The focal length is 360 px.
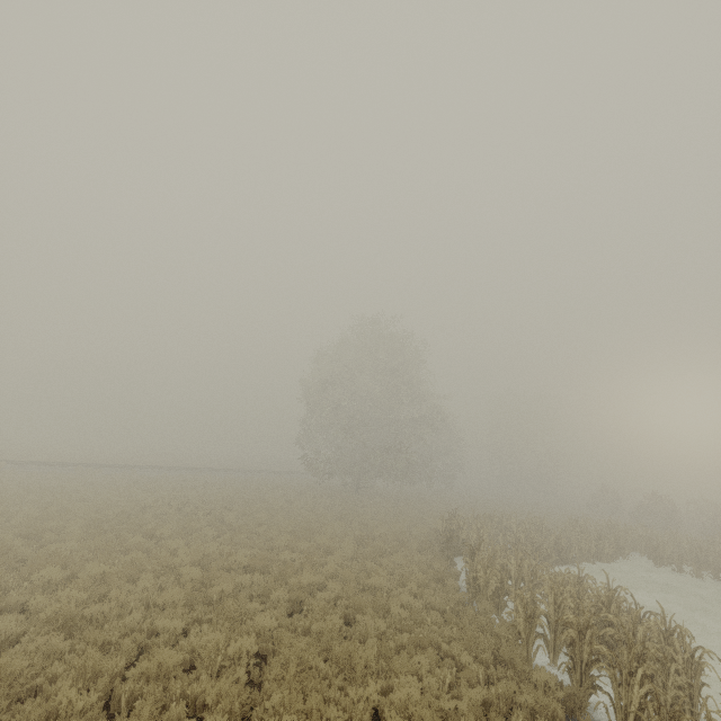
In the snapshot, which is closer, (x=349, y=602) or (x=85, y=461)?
(x=349, y=602)

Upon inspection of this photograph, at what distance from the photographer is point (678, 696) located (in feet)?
25.5

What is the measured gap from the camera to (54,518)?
15141 millimetres

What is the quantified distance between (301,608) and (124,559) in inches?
239

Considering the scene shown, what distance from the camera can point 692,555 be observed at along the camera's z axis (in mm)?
22141

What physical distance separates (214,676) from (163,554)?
6.95 m

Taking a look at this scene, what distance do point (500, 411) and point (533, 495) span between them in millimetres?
15170

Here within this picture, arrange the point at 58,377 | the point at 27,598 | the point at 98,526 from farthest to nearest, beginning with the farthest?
the point at 58,377 > the point at 98,526 > the point at 27,598

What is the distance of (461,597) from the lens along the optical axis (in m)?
11.7

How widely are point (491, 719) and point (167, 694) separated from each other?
5.48m

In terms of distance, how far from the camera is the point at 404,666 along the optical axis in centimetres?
768

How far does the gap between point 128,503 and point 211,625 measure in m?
14.1

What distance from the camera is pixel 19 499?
17703mm

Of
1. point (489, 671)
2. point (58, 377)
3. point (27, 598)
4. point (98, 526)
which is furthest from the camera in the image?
point (58, 377)

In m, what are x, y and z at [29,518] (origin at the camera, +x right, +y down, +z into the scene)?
(-12.83, 6.14, 13.99)

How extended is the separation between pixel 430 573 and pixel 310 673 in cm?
860

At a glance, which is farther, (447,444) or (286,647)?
(447,444)

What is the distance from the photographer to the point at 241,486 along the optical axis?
31562mm

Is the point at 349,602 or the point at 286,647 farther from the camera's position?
the point at 349,602

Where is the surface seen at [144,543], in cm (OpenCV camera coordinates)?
(-779, 661, 1302)

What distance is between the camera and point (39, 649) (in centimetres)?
680

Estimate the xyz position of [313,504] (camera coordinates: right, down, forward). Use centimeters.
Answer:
(-335, 1030, 2586)
